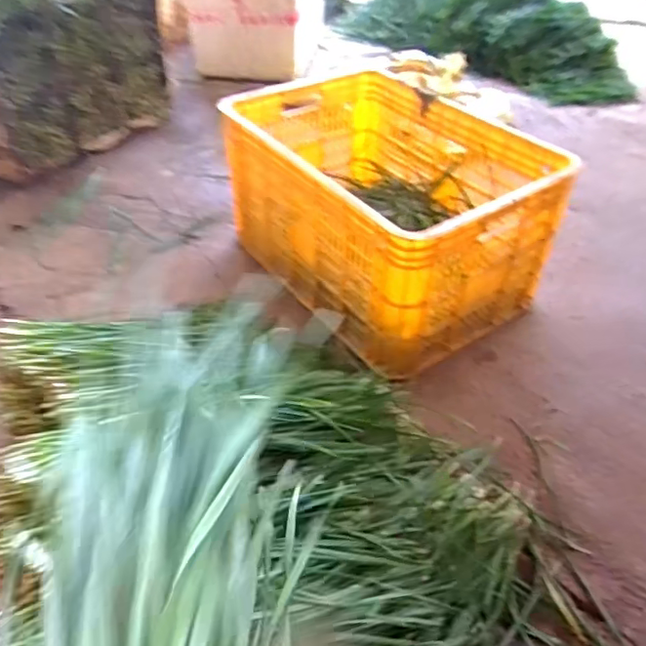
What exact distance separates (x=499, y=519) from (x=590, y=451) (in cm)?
22.3

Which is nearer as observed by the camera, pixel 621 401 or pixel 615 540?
pixel 615 540

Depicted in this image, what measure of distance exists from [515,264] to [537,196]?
0.436 ft

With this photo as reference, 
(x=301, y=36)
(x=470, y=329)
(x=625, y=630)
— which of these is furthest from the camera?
(x=301, y=36)

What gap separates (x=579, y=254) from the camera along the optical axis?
1199mm

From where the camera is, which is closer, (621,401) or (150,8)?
(621,401)

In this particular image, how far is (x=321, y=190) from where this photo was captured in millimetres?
916

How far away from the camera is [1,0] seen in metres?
1.204

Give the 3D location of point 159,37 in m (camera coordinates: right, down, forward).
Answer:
(-0.452, -0.789, 1.563)

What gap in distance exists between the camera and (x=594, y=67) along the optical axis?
190.3 cm

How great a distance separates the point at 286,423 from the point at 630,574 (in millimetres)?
495

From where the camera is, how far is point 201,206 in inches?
52.48

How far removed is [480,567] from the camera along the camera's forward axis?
0.696 m

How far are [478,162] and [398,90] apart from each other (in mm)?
245

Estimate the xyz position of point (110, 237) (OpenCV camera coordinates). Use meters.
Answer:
(-0.477, -0.192, 1.271)

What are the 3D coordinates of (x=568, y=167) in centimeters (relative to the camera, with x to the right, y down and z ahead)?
(39.8, -25.2, 91.7)

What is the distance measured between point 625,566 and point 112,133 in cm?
150.9

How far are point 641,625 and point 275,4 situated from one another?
1782 mm

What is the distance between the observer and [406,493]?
0.707m

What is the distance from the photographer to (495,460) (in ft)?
2.823

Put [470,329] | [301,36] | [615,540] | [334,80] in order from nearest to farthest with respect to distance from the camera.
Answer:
[615,540], [470,329], [334,80], [301,36]

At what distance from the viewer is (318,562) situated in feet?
2.002

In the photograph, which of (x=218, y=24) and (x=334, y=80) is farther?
(x=218, y=24)
